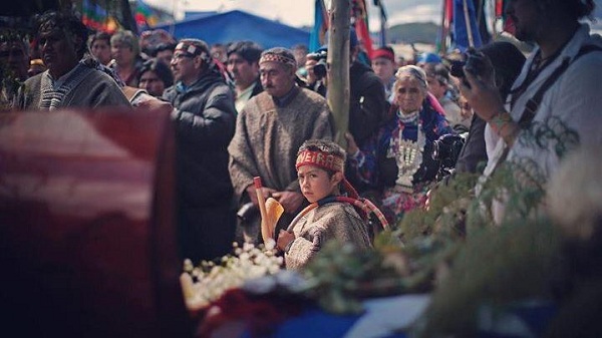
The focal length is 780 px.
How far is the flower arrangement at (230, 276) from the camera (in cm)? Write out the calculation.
Endpoints: (185, 301), (282, 257)
Actual size ≈ 32.5 cm
Size in the image = √((282 − 185)² + (301 − 257)²) = 107 px
Distance = focal length × actual size ÷ size in the image = 780 × 32.5 ÷ 107 = 236.9 cm
